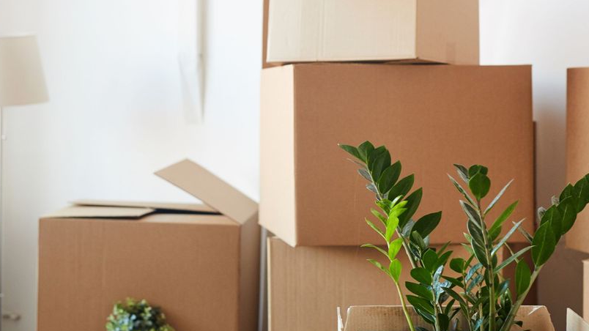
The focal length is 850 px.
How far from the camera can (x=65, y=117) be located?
2.98m

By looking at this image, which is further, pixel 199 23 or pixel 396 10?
pixel 199 23

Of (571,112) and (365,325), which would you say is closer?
(365,325)

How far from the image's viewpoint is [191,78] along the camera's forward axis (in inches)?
101

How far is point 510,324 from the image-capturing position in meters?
0.96

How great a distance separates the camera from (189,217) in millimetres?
2133

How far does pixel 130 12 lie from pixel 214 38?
0.39 metres

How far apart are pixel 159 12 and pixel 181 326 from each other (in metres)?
1.09

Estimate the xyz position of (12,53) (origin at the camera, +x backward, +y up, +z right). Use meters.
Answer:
(-2.59, 0.35, -0.88)

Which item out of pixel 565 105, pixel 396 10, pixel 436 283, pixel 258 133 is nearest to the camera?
pixel 436 283

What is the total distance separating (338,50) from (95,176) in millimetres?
1615

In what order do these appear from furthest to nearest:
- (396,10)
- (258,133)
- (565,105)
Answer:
(258,133) > (565,105) > (396,10)

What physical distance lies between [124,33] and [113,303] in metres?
1.07

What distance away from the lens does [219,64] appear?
2529 millimetres

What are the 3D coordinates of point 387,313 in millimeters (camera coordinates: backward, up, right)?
(-1045, -180, 113)

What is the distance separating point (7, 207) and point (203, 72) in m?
1.10

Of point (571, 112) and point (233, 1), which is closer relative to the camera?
point (571, 112)

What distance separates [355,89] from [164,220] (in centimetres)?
76

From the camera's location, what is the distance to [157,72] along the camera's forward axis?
2687 mm

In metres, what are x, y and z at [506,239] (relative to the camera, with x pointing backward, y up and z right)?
(-0.96, -0.08, 0.23)

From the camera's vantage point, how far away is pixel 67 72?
2.96 metres

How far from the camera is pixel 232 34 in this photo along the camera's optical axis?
248 centimetres

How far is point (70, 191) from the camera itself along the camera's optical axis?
296 cm
